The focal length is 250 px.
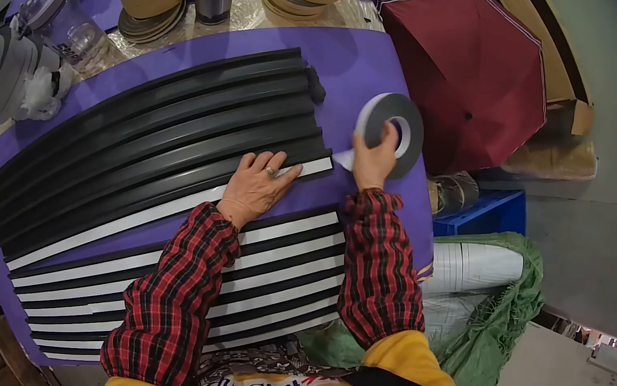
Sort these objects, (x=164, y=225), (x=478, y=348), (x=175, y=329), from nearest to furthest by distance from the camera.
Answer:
(x=175, y=329), (x=164, y=225), (x=478, y=348)

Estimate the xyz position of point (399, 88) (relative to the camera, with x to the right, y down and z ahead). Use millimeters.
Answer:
(205, -237, 505)

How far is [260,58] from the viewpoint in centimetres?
38.8

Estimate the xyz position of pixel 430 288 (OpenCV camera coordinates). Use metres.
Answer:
(0.408, 0.307, 0.717)

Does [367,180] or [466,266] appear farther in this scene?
[466,266]

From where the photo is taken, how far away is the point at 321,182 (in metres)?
0.452

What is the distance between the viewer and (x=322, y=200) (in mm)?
445

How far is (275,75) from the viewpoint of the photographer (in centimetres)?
39.8

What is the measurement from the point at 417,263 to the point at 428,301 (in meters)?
0.526

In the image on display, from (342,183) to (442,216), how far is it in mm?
790

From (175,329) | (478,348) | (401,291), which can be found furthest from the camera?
(478,348)

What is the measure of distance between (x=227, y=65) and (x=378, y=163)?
0.300 meters

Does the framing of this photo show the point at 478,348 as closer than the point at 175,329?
No

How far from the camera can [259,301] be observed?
407mm

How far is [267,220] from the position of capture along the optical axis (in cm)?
42.3

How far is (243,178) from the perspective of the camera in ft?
1.215

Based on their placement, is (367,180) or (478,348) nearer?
(367,180)

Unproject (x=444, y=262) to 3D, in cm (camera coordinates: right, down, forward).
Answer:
(43.9, 21.6, 70.0)

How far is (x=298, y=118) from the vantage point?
0.419 meters

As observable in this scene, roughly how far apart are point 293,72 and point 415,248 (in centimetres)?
44.3

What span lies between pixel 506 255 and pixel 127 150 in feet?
3.317

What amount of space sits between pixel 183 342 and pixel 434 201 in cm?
107.6

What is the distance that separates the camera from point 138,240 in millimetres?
346
